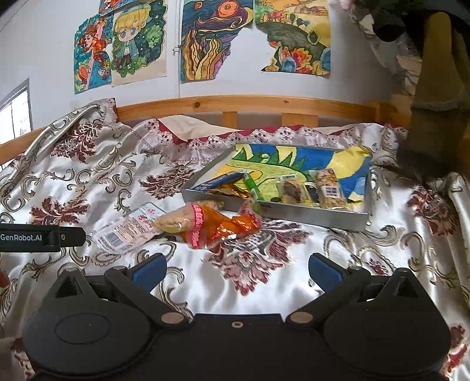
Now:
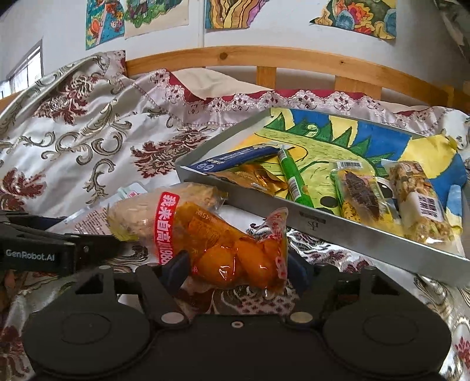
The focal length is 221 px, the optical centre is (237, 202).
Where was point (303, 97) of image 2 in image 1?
[257, 134]
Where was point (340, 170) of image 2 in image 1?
[282, 181]
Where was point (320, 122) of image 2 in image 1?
[270, 151]
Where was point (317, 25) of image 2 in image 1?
[267, 72]
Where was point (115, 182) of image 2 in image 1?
[135, 203]
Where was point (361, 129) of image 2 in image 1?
[299, 152]
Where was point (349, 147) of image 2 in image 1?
[290, 166]
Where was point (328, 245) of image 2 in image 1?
[275, 219]
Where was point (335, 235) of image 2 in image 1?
[277, 213]
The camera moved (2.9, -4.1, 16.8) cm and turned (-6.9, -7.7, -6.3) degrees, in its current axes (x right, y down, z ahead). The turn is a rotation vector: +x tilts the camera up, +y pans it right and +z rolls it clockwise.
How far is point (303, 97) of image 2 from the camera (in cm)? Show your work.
Match in image 1: (257, 134)
Lens distortion: too large to triangulate
Depth ≈ 37.1 cm
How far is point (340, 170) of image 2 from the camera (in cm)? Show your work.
Match in image 1: (282, 181)
Lens distortion: too large to triangulate
Depth ≈ 24.0 cm
